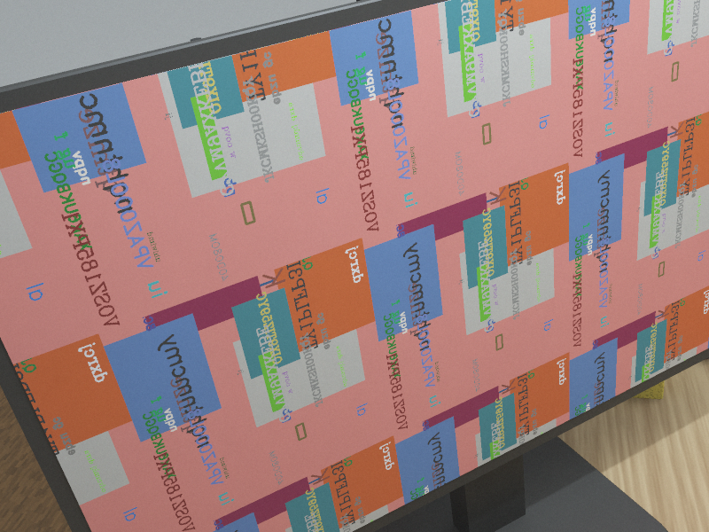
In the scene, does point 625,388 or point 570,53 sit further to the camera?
point 625,388

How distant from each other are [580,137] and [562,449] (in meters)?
0.322

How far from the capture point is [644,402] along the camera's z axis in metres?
0.702

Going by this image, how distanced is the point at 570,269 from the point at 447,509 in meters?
0.248

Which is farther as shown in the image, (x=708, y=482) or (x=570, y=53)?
(x=708, y=482)

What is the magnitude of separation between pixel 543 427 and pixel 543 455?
0.118m

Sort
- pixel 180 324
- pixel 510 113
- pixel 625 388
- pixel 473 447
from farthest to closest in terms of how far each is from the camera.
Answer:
pixel 625 388, pixel 473 447, pixel 510 113, pixel 180 324

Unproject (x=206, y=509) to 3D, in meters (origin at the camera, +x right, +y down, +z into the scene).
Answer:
(-0.089, 0.145, 0.428)

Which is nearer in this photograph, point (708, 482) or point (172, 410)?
point (172, 410)

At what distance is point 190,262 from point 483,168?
18.0 centimetres

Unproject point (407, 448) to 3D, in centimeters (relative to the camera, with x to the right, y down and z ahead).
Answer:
(3.6, 12.4, 48.6)

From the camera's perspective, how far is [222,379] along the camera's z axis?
1.307 feet

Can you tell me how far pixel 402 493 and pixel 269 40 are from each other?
320mm

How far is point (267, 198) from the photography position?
369 mm

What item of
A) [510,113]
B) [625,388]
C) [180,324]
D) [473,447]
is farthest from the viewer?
[625,388]

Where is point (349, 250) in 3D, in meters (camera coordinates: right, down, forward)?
(-0.003, -0.009, 0.404)

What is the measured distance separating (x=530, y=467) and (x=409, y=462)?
0.193 metres

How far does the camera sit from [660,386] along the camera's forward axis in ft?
2.275

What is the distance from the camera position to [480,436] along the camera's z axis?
51.6cm

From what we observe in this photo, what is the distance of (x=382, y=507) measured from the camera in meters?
0.498

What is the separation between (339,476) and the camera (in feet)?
1.535

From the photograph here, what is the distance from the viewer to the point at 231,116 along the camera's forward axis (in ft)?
1.128

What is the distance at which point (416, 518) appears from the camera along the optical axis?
608 mm
